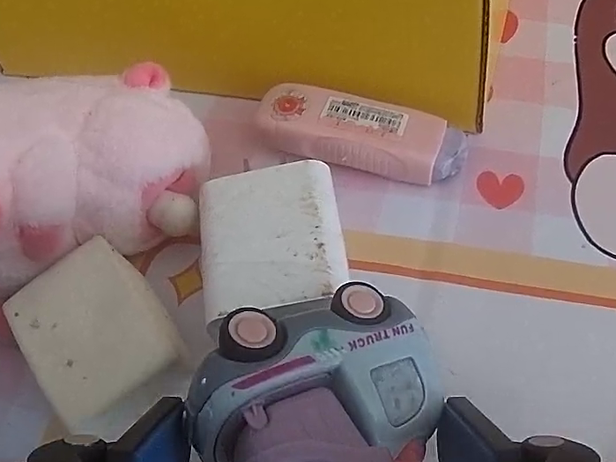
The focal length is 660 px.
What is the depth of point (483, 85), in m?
0.214
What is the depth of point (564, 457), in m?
0.089
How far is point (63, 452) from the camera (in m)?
0.091
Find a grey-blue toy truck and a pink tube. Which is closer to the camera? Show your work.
Grey-blue toy truck: pixel (320, 383), depth ≈ 13.0 cm
Pink tube: pixel (358, 131), depth ≈ 22.5 cm
Comparison: 13.0 < 22.5
Closer to the camera: grey-blue toy truck
